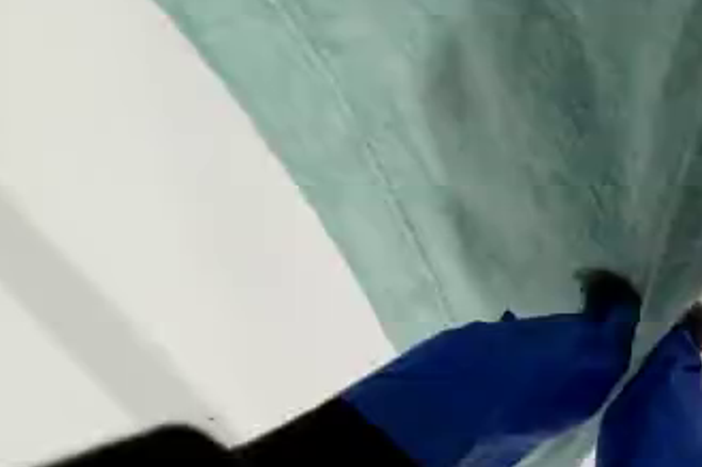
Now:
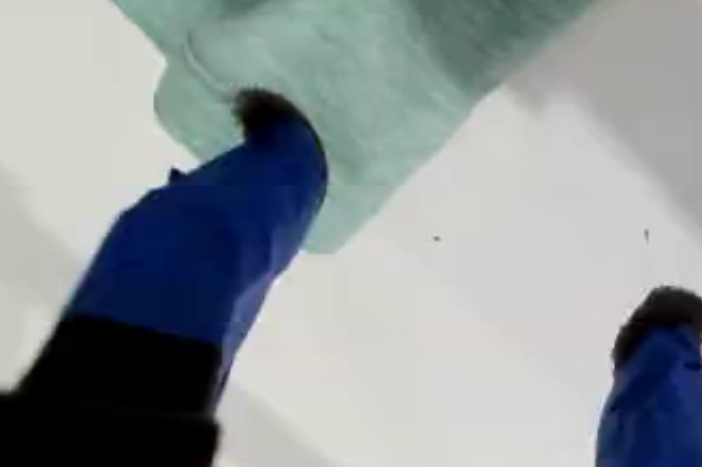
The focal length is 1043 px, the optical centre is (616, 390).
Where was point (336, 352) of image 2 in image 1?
[223, 273]
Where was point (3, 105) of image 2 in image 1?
out of view
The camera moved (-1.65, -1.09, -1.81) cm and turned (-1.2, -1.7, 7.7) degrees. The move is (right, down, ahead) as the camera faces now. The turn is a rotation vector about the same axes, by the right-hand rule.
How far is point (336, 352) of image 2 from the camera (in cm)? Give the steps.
Same point in image 1: (223, 273)
Lens distortion: small
With the camera's turn undone = (223, 273) rotated by (1.2, 1.7, -7.7) degrees = (244, 304)
Parallax in x = 244 - 336 = -92 px
Pixels from centre = 244 - 616 = -372 px
Depth = (focal length * move right - pixels from centre * move ahead) / parallax = (1043 * (-1.65) - (-372) * (-1.81)) / (-92) = (-1720.95 - 673.32) / (-92) = -2394.27 / (-92) = 26.0 cm
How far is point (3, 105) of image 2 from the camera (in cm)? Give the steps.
Same point in image 1: out of view, so can't triangulate
Depth: about 25.3 cm
